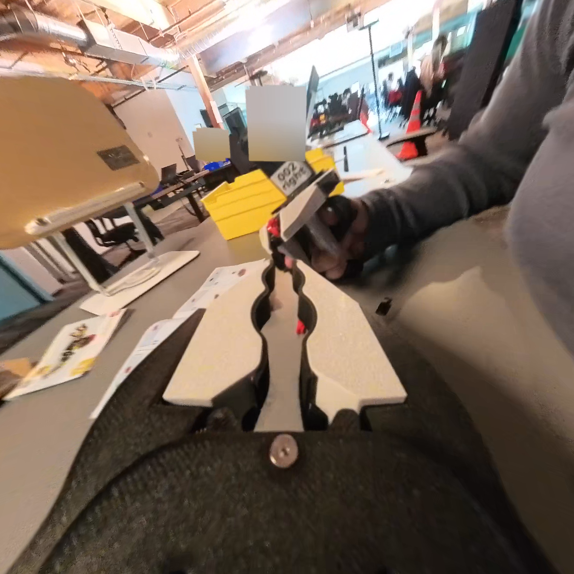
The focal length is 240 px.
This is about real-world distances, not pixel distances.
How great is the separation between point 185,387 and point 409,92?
17.331 ft

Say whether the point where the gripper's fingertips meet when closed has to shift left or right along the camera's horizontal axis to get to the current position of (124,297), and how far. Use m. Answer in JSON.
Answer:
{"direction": "left", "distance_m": 0.309}

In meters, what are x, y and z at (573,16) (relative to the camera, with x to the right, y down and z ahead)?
(0.211, -0.199, 0.177)

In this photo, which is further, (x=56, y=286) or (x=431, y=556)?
(x=56, y=286)

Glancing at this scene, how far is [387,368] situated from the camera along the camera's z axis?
2.84 inches

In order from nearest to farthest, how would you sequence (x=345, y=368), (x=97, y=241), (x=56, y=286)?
1. (x=345, y=368)
2. (x=97, y=241)
3. (x=56, y=286)

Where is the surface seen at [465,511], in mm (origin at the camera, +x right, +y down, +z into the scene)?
(32, 40, 42)

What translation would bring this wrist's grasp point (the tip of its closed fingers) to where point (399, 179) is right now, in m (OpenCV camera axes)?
(0.258, -0.232, 0.400)

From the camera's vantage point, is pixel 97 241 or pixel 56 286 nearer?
pixel 97 241

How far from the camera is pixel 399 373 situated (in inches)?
2.79

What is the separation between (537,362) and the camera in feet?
0.503

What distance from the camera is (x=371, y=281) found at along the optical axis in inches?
10.77

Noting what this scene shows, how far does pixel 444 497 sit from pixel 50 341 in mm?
560

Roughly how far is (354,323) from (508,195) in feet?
1.068

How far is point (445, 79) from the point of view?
12.211ft

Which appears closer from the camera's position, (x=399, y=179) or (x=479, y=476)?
(x=479, y=476)

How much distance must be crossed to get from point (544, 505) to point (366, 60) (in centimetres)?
668.2

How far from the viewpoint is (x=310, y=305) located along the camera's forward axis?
10.0 centimetres

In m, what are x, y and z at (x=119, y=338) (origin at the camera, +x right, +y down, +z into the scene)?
(-0.237, 0.073, 0.341)

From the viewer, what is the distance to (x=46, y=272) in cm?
343.4

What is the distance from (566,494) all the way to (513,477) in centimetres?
1.7

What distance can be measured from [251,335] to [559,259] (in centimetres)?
20.4

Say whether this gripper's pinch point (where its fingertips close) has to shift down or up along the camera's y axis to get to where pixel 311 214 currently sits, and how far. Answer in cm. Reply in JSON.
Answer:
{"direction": "up", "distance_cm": 3.7}

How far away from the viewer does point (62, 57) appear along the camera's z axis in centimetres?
390.0

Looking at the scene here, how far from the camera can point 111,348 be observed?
32.4 centimetres

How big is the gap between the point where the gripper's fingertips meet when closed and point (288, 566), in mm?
129

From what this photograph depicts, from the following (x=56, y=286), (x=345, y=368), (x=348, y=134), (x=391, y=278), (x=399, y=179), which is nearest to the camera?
(x=345, y=368)
